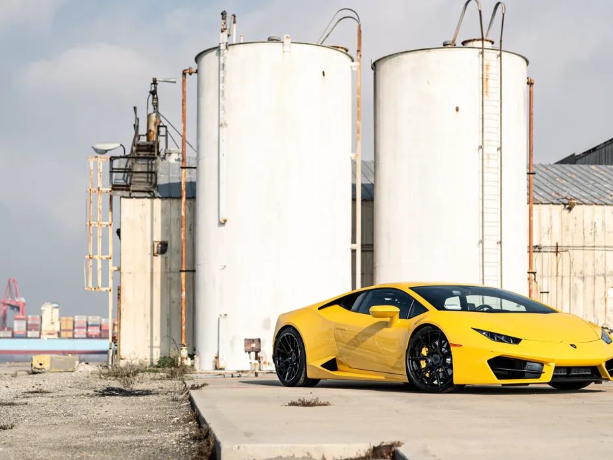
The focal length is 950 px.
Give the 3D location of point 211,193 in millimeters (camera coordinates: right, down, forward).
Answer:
(-2120, -818, 21532)

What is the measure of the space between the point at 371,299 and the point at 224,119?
37.9 feet

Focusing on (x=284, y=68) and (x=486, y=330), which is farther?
(x=284, y=68)

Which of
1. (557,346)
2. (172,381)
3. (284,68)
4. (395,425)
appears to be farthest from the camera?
(284,68)

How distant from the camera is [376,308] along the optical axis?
31.7 ft

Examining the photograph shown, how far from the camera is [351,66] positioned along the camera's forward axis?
2245 centimetres

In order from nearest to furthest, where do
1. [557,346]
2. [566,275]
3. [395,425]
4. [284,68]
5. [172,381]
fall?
[395,425] < [557,346] < [172,381] < [284,68] < [566,275]

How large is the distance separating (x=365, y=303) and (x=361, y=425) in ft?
14.7

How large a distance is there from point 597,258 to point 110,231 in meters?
13.1

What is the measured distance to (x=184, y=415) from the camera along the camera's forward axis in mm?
8160

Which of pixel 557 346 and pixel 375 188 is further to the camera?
pixel 375 188

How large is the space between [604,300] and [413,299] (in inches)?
665

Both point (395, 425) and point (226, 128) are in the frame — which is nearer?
point (395, 425)

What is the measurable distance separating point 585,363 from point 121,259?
17.3m

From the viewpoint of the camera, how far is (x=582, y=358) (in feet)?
28.8

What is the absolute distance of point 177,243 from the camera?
2445 centimetres

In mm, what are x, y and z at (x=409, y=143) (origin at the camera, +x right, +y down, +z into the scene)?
(2344, -1974, 21672)

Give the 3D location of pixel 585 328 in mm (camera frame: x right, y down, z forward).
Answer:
(2761, 978, 9357)

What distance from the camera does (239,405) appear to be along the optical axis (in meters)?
7.64

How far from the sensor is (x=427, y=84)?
21593 millimetres

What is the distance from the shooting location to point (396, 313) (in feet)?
31.6

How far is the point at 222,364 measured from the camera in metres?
21.3

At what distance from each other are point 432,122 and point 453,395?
13380 millimetres
